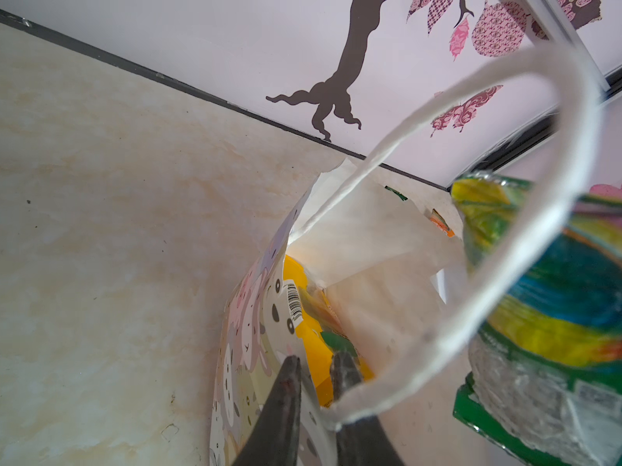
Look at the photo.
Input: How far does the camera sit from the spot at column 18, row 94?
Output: It's 33.2 centimeters away.
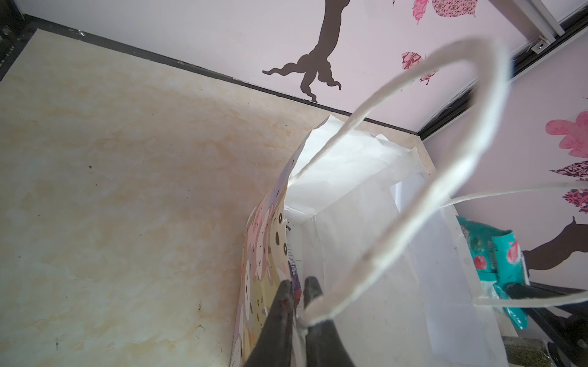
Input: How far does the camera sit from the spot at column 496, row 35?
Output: It's 60.4 centimeters away.
